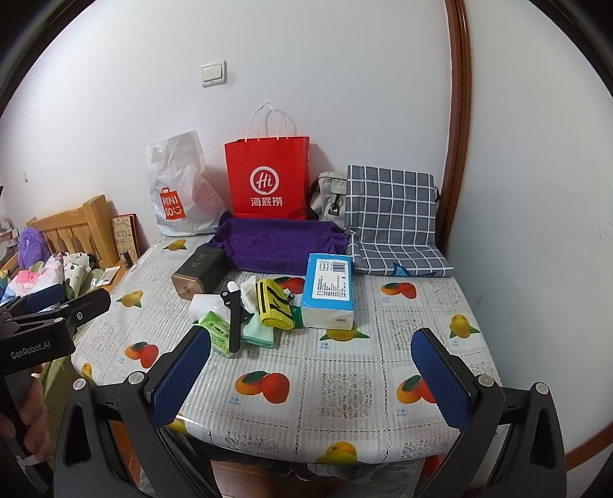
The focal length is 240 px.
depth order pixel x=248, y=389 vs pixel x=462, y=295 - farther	pixel x=462, y=295
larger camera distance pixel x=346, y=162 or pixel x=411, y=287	pixel x=346, y=162
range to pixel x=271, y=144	58.4 centimetres
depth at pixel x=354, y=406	28.9 centimetres
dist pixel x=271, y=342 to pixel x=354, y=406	16.8 centimetres
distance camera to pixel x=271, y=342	36.8 centimetres
